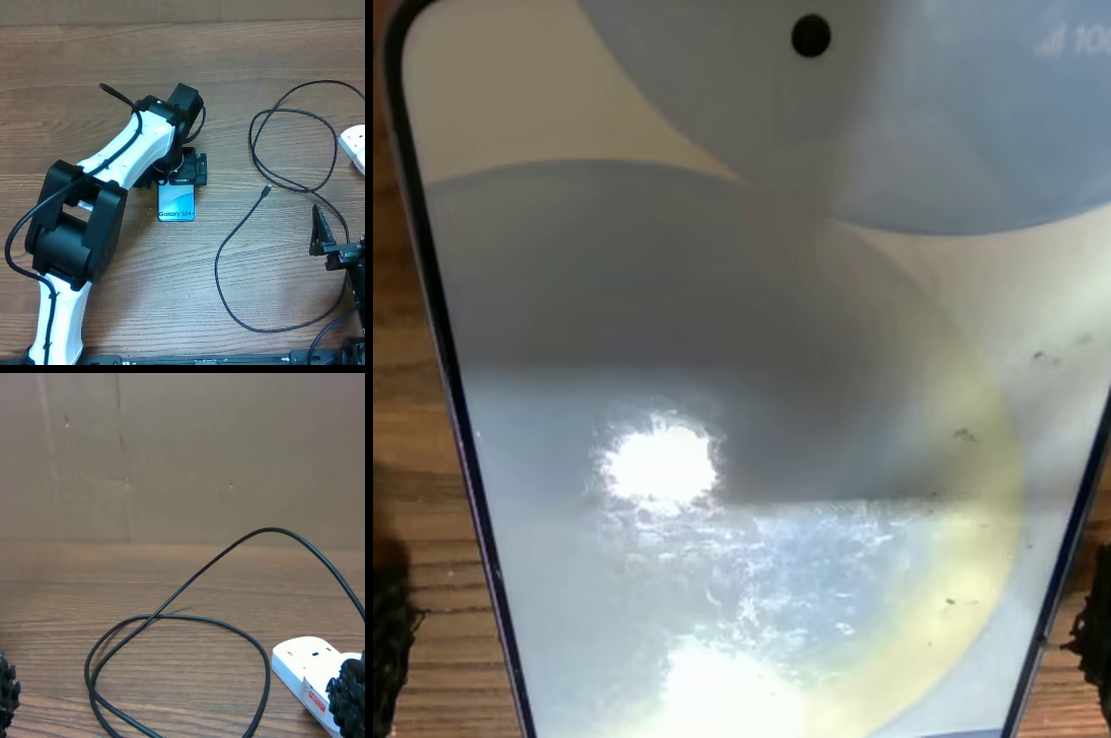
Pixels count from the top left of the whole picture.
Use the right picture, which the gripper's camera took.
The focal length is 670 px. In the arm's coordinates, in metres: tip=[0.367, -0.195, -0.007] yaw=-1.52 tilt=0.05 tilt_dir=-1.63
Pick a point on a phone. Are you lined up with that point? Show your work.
Phone: at (745, 411)
Going straight down, the gripper lands at: (718, 606)
Error right in the picture ≈ 0.002 m
Error up in the picture ≈ 0.035 m
Picture right, in the arm's axes = (cos(yaw), sin(yaw)) = (cos(-1.52), sin(-1.52)) = (0.051, -0.999)
Picture up, in the arm's axes = (-sin(yaw), cos(yaw)) = (0.999, 0.051)
Move = error right * picture right + error up * picture up = 0.002 * (0.051, -0.999) + 0.035 * (0.999, 0.051) = (0.035, 0.000) m
Target = tip + move = (0.367, -0.195) + (0.035, 0.000) = (0.402, -0.195) m
Distance to move = sqrt(0.035^2 + 0.000^2) = 0.035 m
Lined up (within 0.02 m)? 0.035 >= 0.02, so no
